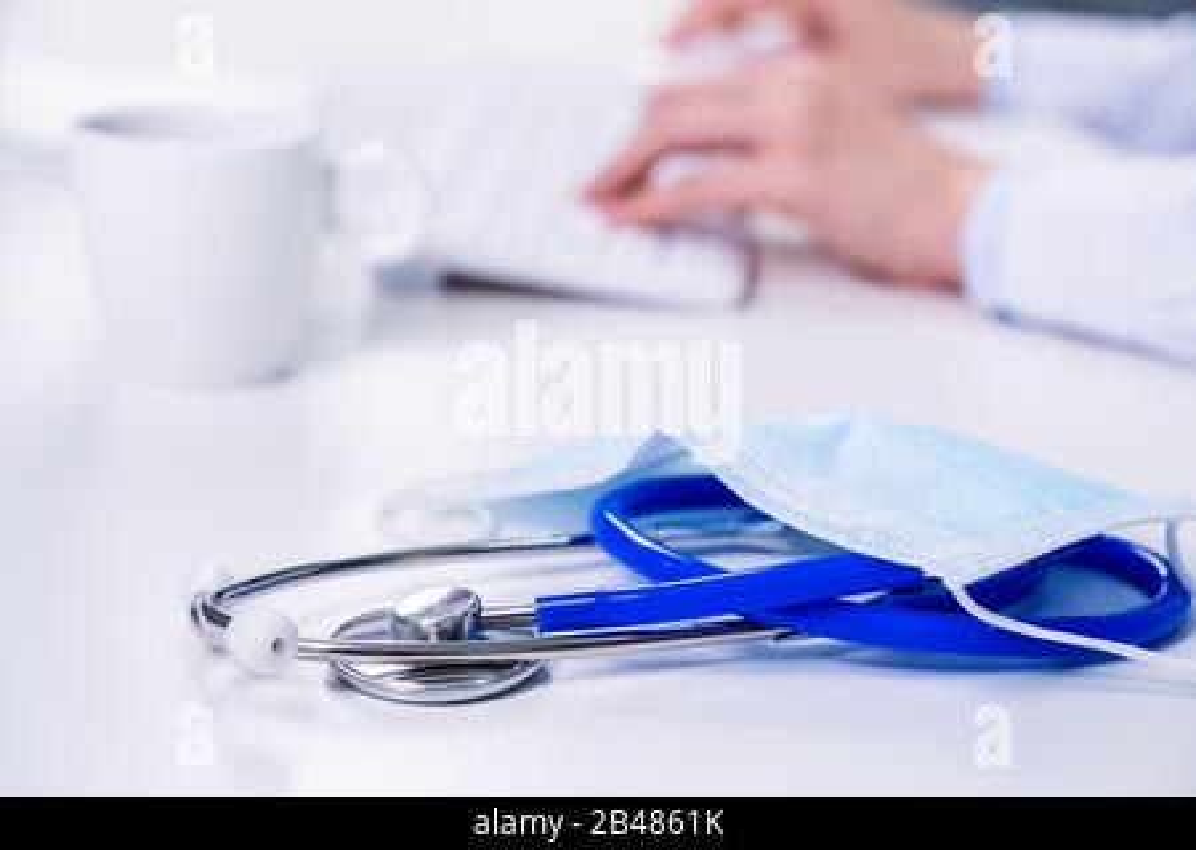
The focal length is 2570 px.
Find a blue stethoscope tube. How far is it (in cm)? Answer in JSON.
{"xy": [846, 577], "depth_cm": 59.0}
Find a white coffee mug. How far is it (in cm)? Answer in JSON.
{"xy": [227, 232], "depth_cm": 77.6}
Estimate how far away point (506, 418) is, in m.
0.76
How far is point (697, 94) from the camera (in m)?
0.96
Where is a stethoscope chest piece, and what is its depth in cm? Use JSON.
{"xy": [431, 628], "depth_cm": 59.0}
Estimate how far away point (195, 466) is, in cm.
71.9
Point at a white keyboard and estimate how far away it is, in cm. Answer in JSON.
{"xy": [538, 184], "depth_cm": 94.9}
